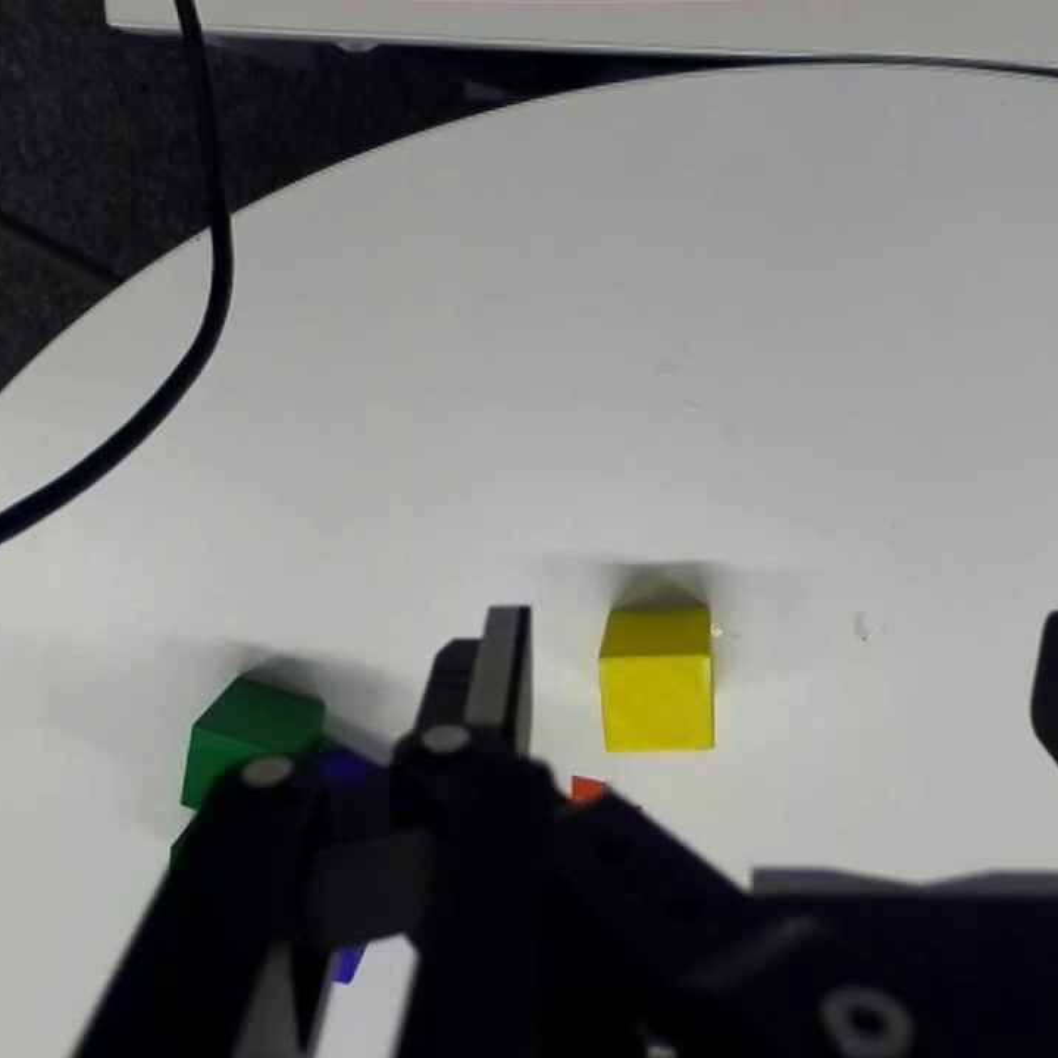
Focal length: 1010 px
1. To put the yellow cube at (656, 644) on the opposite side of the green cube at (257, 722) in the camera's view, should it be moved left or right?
left
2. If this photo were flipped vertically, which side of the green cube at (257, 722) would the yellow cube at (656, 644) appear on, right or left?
right
